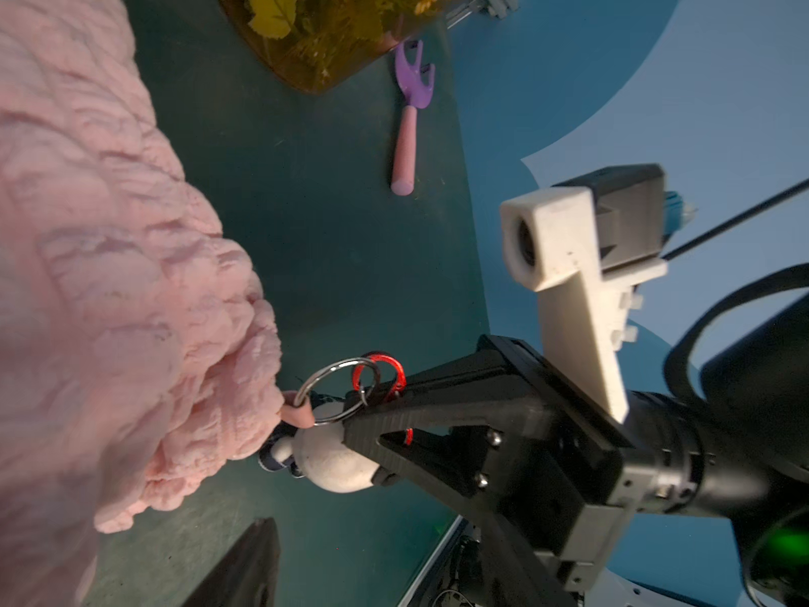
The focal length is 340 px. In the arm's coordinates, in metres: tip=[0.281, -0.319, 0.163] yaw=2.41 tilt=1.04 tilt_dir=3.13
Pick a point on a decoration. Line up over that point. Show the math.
Decoration: pixel (332, 461)
Spot straight below the gripper: (164, 448)
Gap right in the image ≈ 0.034 m
Gap up in the image ≈ 0.001 m
Image right, in the arm's axes = (cos(yaw), sin(yaw)) = (cos(2.41), sin(2.41)) = (-0.744, 0.668)
Image up, in the arm's axes = (-sin(yaw), cos(yaw)) = (-0.668, -0.744)
Move = gap right × image right + gap up × image up = 0.034 × (-0.744, 0.668) + 0.001 × (-0.668, -0.744) = (-0.026, 0.022) m
Target = tip + move = (0.281, -0.319) + (-0.026, 0.022) = (0.255, -0.297) m
Length of the move = √((-0.026)² + 0.022²) = 0.034 m
Lined up already (within 0.02 m)? 0.034 ≥ 0.02, so no
